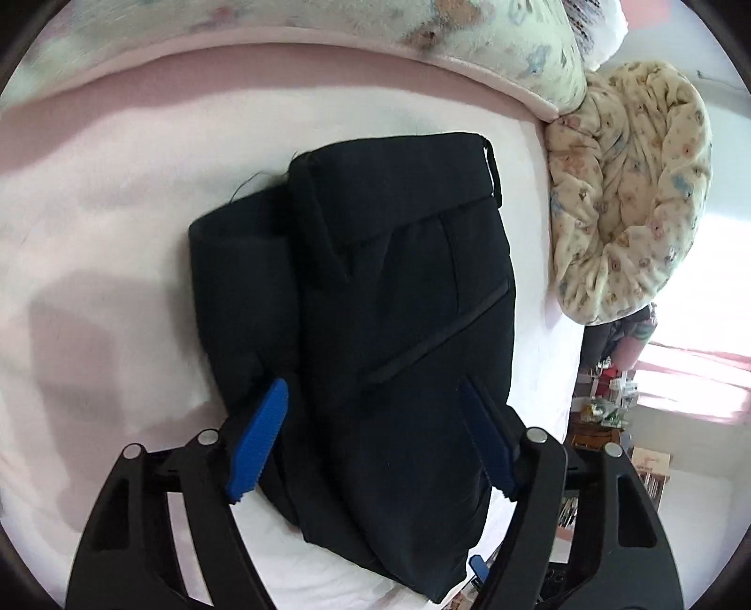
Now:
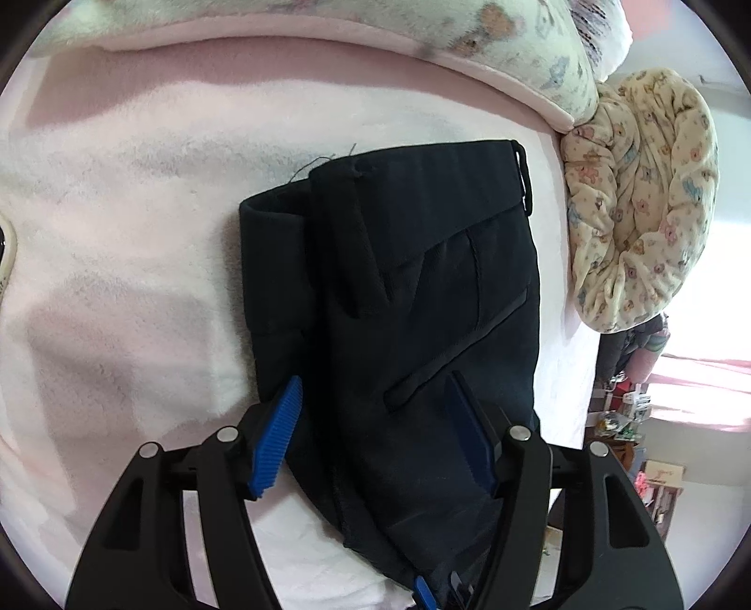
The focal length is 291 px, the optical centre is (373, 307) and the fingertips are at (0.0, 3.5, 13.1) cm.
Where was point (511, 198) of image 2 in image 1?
[481, 188]
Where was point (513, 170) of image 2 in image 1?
[482, 162]
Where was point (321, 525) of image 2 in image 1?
[283, 521]
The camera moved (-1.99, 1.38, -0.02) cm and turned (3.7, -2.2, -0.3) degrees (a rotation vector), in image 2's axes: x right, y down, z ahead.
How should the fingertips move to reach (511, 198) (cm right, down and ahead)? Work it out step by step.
Match in image 1: (481, 188)
Lens distortion: too large to triangulate
Depth by eye ≈ 14.6 cm
Right of the camera ≈ 8.0 cm
Down from the camera ≈ -6.3 cm
Offset = (right, down, depth) - fingertips = (8.0, -6.3, 14.6) - (0.0, 3.5, 13.1) = (8.0, -9.8, 1.5) cm
Between the fingers? no
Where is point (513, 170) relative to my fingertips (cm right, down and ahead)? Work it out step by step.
Match in image 1: (482, 162)
Lens distortion: too large to triangulate
Depth by eye ≈ 14.6 cm
Right of the camera ≈ 8.4 cm
Down from the camera ≈ -8.3 cm
Offset = (right, down, depth) - fingertips = (8.4, -8.3, 14.6) - (0.0, 3.5, 13.1) = (8.4, -11.8, 1.5) cm
Between the fingers? no
